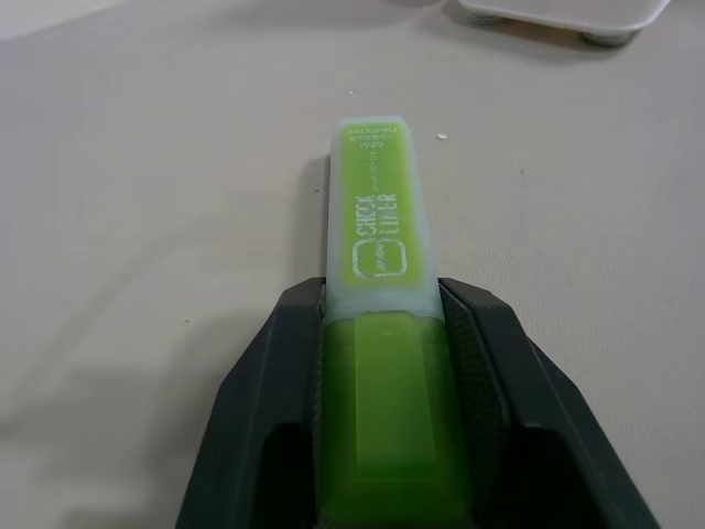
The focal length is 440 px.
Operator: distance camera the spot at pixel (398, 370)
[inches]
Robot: 3.1 inches
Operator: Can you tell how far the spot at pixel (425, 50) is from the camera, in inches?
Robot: 8.1 inches
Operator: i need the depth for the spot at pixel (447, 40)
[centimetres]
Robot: 21.3 centimetres
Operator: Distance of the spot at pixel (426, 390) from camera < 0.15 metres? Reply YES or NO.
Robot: YES
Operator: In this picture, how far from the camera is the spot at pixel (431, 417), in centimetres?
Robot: 7.4 centimetres
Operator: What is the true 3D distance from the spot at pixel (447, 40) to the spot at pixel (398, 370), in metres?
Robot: 0.192 metres
